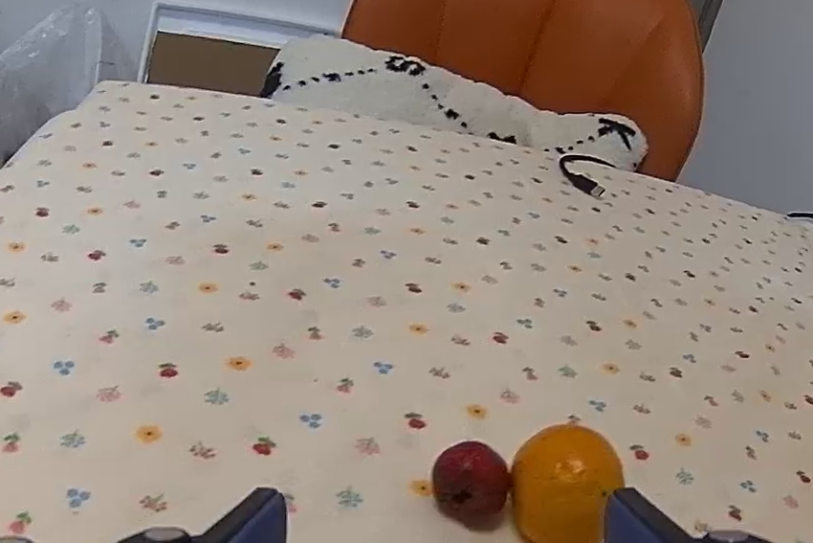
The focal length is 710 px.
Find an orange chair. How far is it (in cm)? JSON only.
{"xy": [544, 10], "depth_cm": 90.3}
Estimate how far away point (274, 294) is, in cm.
28.9
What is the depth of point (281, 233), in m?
0.332
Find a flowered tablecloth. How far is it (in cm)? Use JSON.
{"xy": [229, 306], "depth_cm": 27.4}
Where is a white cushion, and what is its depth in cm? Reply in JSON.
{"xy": [458, 101], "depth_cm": 84.1}
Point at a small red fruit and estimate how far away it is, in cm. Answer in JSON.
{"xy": [470, 479], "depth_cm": 21.2}
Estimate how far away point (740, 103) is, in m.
1.579
